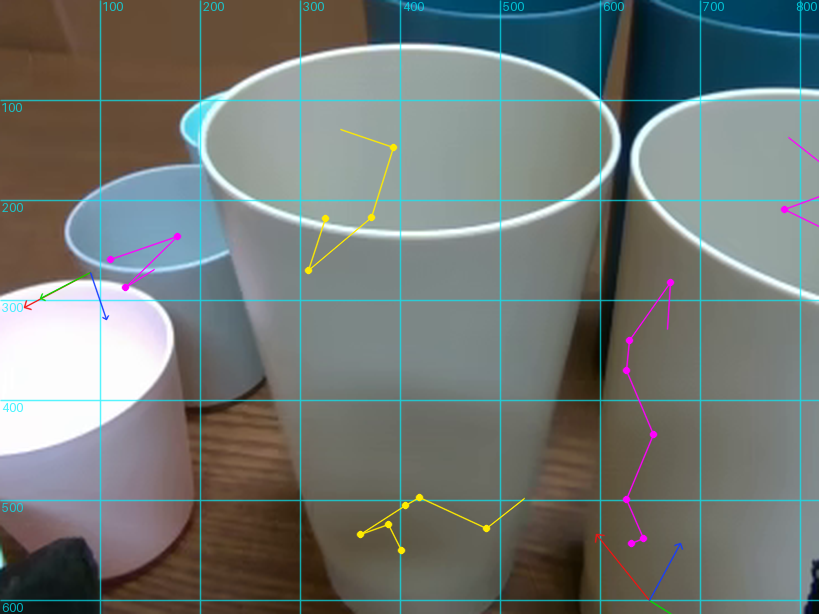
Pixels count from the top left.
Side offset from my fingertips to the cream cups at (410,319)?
8 mm to the left
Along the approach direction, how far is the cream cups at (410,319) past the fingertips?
Roughly 50 mm
